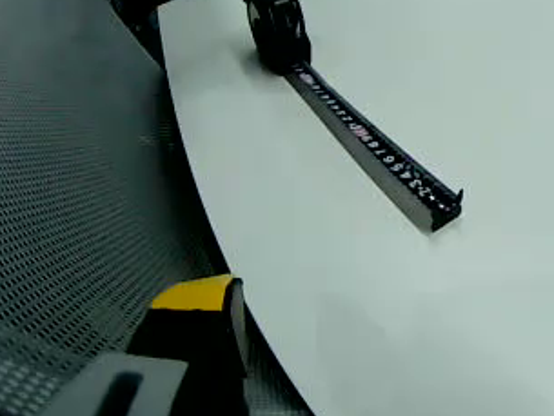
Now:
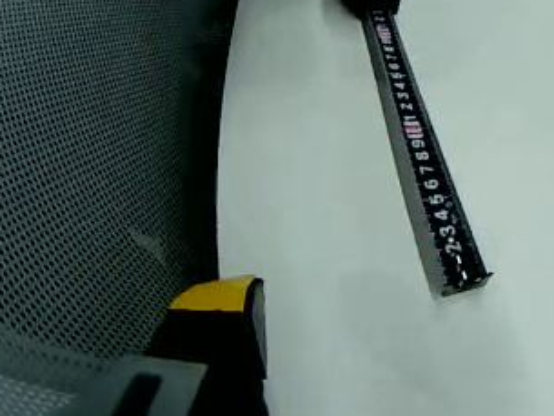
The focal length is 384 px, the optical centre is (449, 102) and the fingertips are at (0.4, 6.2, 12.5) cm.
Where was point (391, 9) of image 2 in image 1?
[306, 61]
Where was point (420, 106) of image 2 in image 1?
[358, 116]
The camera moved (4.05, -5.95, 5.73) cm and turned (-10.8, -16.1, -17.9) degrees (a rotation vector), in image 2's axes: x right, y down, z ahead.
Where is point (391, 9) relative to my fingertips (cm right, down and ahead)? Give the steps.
Same point in image 1: (306, 61)
Lens distortion: too large to triangulate
Depth ≈ 32.1 cm
Right of the camera ≈ -5.0 cm
Down from the camera ≈ -8.0 cm
Offset = (right, down, depth) - fingertips = (-5.0, -8.0, 32.1) - (0.4, 6.2, 12.5) = (-5.4, -14.2, 19.6) cm
Is that point where the fingertips would close? no
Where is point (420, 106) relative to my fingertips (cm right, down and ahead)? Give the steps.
Same point in image 1: (358, 116)
Lens distortion: small
Corrected for the turn = (358, 116) rotated by (10.8, 16.1, 17.9) degrees = (477, 33)
Parallax in y = 33 - 106 = -73 px
Pixels from centre = 33 - 102 = -69 px
Depth = (focal length * move down - pixels from centre * move ahead) / parallax = (384 * (-5.95) - (-69) * 5.73) / (-73) = (-2284.8 - (-395.37)) / (-73) = -1889.43 / (-73) = 25.9 cm
Right of the camera = (x - centre x) * depth / focal length = (420 - 449) * 25.9 / 384 = -2.0 cm
Down from the camera = (y - centre y) * depth / focal length = (106 - 102) * 25.9 / 384 = 0.3 cm
Offset = (right, down, depth) - fingertips = (-2.0, 0.3, 25.9) - (0.4, 6.2, 12.5) = (-2.4, -5.9, 13.4) cm
Is that point where the fingertips would close? no
